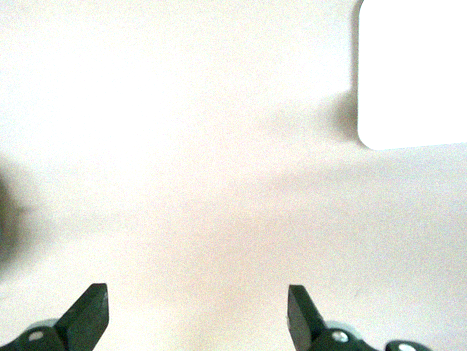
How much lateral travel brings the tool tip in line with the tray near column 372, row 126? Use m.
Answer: 0.245 metres right
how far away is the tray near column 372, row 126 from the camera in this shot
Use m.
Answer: 0.460 metres
